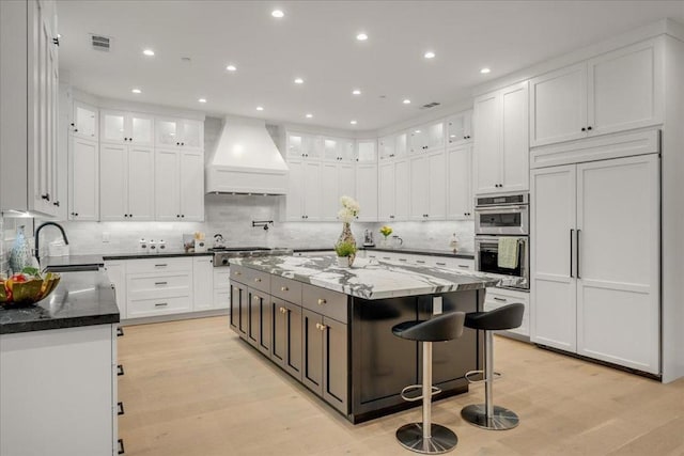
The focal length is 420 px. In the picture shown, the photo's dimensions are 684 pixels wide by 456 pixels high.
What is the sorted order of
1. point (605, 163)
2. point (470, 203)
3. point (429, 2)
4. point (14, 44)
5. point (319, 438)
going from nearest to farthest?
point (14, 44), point (319, 438), point (429, 2), point (605, 163), point (470, 203)

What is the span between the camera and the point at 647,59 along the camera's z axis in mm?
3604

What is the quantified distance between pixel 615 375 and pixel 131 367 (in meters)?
4.37

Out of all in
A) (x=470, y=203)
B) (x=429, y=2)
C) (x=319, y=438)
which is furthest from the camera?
(x=470, y=203)

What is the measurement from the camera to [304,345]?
3271mm

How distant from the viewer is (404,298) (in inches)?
114

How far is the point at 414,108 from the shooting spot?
6199 millimetres

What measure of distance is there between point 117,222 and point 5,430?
497cm

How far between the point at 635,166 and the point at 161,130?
5.78 meters

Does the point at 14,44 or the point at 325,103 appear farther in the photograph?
the point at 325,103

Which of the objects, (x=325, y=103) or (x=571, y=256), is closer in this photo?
(x=571, y=256)

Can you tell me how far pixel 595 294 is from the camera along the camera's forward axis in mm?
3959

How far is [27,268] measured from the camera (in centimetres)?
206

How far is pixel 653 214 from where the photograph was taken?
3.55m

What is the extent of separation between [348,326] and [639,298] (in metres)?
2.70

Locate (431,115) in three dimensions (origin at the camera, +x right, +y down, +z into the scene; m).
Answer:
(1.36, -1.70, 6.39)

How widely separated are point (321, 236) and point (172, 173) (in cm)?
277

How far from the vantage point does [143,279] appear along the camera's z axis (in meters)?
5.59

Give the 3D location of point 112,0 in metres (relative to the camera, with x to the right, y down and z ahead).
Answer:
(-1.74, -1.73, 3.19)

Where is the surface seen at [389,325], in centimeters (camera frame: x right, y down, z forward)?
(32, 65, 283)

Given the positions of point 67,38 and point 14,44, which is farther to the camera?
point 67,38

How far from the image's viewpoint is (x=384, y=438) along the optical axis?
2.60 meters

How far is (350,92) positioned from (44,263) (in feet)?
12.9
